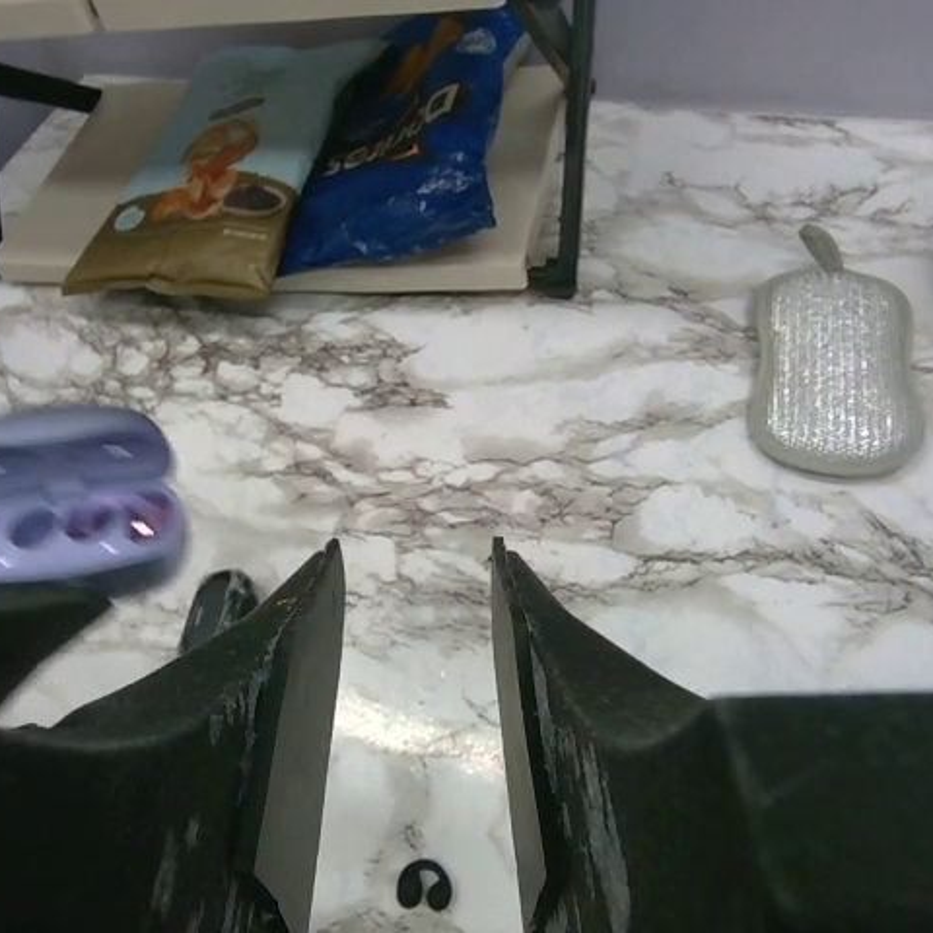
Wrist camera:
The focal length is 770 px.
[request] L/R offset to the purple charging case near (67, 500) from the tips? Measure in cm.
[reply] Roughly 9.9 centimetres left for the purple charging case near (67, 500).
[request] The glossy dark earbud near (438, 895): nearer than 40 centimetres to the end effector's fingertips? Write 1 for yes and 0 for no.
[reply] 1
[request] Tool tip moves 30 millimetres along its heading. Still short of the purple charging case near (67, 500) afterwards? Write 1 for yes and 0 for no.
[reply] 1
